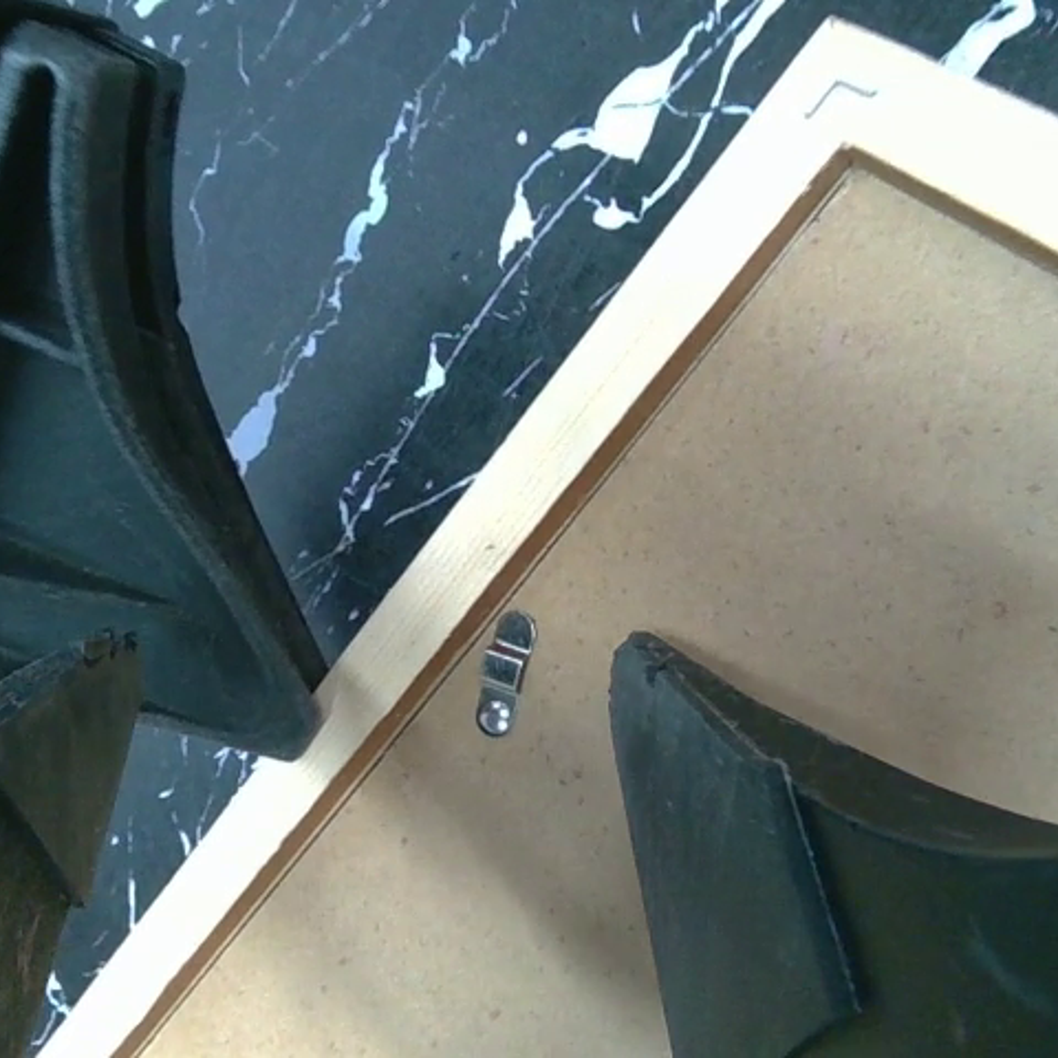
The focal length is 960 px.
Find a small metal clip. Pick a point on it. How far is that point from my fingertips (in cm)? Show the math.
Where the fingertips would meet: at (365, 652), depth ≈ 14.9 cm
Small metal clip: at (514, 638), depth ≈ 17.0 cm
Ahead = object depth - fingertip depth = 17.0 - 14.9 = 2.1 cm
Right of the fingertips ≈ 2.5 cm
Down from the fingertips ≈ 0.0 cm
Distance = sqrt(ahead^2 + right^2 + down^2) = sqrt(2.1^2 + 2.5^2 + 0.0^2) = 3.3 cm
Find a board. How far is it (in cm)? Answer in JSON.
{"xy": [924, 452], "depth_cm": 13.9}
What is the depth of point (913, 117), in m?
0.140
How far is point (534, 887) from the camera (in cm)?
16.4
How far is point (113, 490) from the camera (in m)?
0.148
